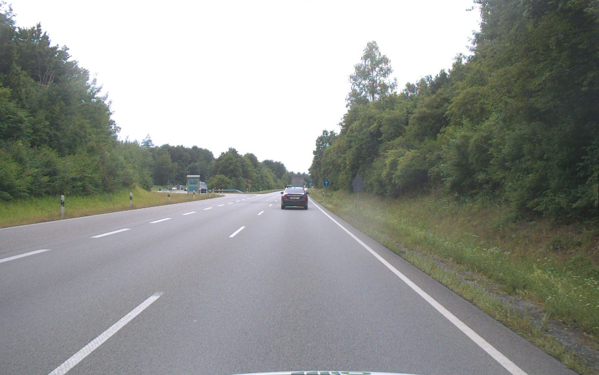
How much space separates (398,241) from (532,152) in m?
4.51

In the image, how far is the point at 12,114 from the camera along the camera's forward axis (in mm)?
32883

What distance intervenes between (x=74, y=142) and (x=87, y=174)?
18.6ft

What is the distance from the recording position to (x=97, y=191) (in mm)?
38233

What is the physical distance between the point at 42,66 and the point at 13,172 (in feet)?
102

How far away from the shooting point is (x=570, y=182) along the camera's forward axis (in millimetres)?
12218

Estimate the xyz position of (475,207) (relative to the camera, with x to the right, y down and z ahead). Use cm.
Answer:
(640, 82, 1881)

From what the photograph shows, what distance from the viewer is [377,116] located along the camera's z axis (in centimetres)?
4481

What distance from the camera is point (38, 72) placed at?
53398 mm

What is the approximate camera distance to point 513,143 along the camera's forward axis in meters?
16.7

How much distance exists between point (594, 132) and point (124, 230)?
1410 centimetres

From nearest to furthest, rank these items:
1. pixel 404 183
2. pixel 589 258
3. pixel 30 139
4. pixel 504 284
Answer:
pixel 504 284
pixel 589 258
pixel 404 183
pixel 30 139

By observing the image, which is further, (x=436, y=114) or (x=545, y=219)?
(x=436, y=114)

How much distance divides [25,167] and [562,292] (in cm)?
2969

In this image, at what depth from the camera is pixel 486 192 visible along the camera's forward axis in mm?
18968

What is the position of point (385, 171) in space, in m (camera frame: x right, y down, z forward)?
(5.48, -0.82, 34.08)

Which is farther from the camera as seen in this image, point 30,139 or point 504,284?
point 30,139

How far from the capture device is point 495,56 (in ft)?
49.3

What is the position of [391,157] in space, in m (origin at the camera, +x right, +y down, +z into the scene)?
(5.64, -1.67, 32.70)

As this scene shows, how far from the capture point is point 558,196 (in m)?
12.8

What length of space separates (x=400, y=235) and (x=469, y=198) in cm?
498

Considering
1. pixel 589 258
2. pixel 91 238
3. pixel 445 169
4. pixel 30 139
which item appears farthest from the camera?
pixel 30 139

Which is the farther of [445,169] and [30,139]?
[30,139]
